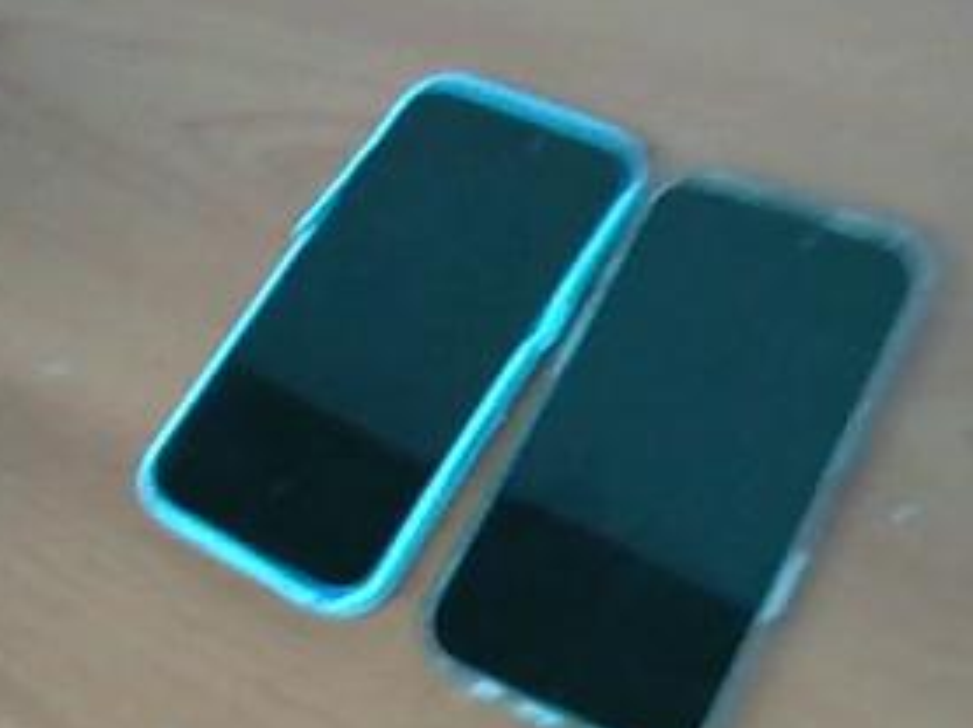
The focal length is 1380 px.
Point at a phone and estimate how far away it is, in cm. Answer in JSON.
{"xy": [309, 463], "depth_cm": 34.9}
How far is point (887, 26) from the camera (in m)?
0.380
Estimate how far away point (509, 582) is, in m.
0.329
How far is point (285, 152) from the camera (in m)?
0.404
